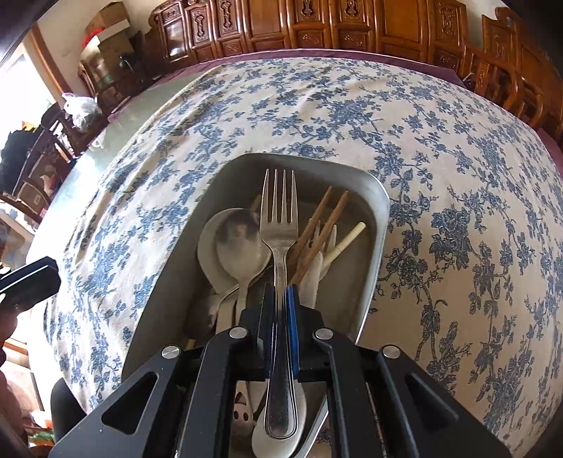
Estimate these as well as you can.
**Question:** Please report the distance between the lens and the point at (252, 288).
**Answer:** About 15.3 centimetres from the camera.

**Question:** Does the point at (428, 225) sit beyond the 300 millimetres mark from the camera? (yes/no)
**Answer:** no

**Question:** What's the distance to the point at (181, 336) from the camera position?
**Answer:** 14.5 centimetres, roughly.

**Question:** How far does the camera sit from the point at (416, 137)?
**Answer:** Estimated at 21.3 centimetres.

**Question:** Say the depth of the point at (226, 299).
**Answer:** Estimated at 14.8 centimetres.

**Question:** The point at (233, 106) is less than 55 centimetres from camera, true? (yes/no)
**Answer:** yes

